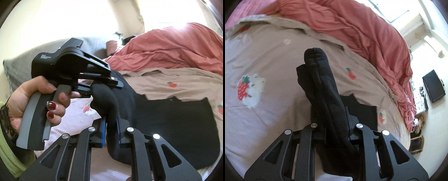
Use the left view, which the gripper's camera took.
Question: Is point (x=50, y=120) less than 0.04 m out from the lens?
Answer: No.

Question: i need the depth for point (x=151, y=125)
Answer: It's roughly 0.196 m from the lens.

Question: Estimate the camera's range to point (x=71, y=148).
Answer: Depth: 0.060 m.

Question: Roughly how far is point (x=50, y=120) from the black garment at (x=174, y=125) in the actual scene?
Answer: Straight line: 0.258 m.

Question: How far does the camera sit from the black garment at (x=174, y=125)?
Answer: Estimated at 0.164 m.

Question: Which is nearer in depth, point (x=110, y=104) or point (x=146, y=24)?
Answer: The nearer one is point (x=110, y=104).

